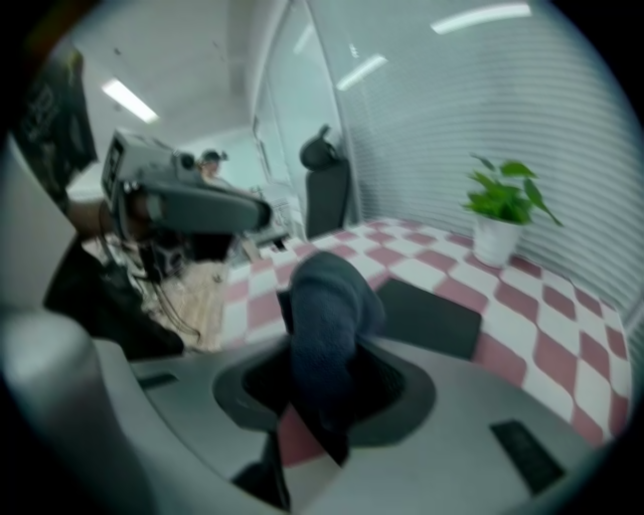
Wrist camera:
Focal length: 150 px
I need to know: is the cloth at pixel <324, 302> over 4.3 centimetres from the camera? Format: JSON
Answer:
{"answer": true}
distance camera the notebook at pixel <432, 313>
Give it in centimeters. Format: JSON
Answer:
{"answer_cm": 16.3}
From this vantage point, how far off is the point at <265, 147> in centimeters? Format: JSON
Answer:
{"answer_cm": 215.5}
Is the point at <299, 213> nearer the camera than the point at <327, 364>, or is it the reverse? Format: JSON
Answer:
{"answer": "point at <327, 364>"}
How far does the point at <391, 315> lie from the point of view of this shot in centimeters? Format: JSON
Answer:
{"answer_cm": 17.8}
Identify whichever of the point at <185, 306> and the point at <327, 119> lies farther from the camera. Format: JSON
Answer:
{"answer": "point at <185, 306>"}
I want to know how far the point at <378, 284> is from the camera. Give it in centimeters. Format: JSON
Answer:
{"answer_cm": 25.1}
